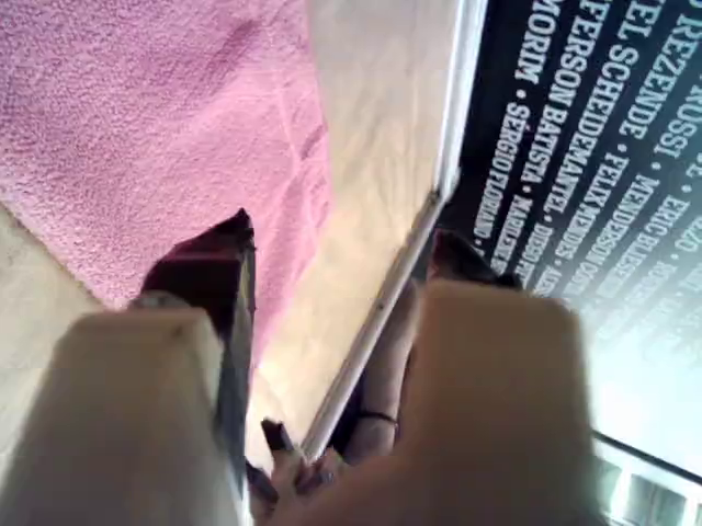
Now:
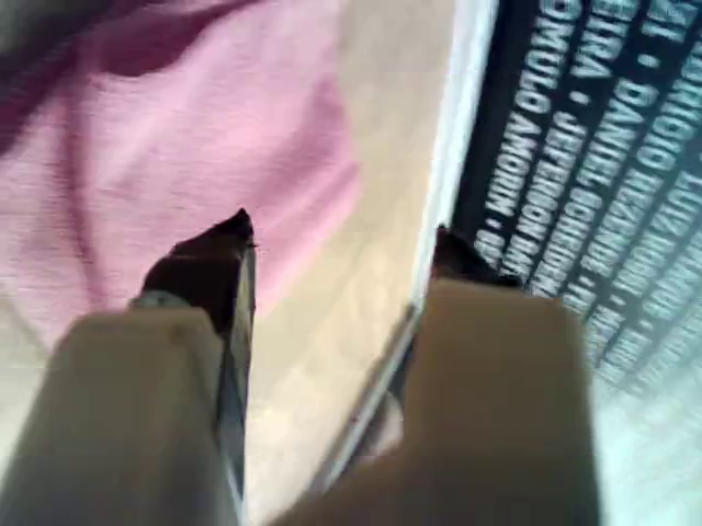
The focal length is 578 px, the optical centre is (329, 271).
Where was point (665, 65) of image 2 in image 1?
out of view
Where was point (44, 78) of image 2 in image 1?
out of view
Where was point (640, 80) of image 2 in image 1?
out of view
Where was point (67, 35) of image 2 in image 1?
out of view
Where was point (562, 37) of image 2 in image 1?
out of view
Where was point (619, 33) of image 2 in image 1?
out of view
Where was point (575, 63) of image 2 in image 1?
out of view
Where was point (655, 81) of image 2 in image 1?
out of view
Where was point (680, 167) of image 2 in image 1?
out of view
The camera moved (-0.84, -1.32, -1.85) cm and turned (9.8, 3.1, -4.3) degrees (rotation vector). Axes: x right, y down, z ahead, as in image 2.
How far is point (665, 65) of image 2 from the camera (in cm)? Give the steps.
In image 1: out of view, so can't triangulate
Estimated depth ≈ 49.4 cm
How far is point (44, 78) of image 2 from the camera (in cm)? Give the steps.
In image 1: out of view, so can't triangulate
Estimated depth ≈ 13.6 cm
